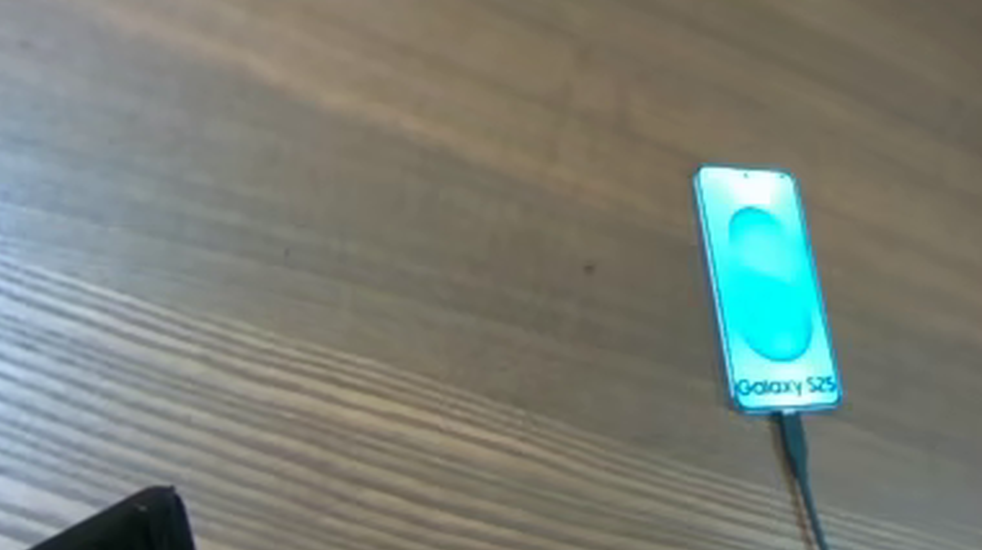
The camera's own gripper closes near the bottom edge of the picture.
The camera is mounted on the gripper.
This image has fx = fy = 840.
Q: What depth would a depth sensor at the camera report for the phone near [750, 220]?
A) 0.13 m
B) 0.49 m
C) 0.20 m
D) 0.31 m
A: B) 0.49 m
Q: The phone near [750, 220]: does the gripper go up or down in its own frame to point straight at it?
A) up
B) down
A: B) down
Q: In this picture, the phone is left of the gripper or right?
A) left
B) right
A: B) right
